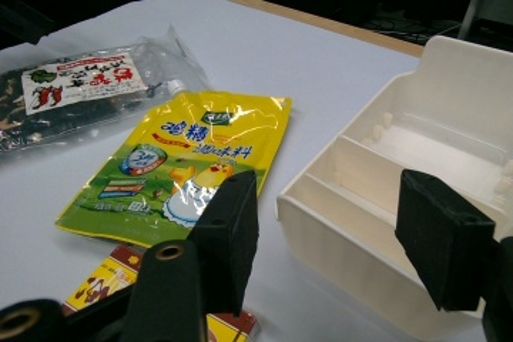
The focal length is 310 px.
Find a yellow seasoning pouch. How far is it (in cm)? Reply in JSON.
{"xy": [208, 137], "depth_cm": 32.3}
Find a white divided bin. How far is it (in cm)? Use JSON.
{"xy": [466, 121], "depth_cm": 31.3}
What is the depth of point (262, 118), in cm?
33.7
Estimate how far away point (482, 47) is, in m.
0.270
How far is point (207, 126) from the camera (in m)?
0.331
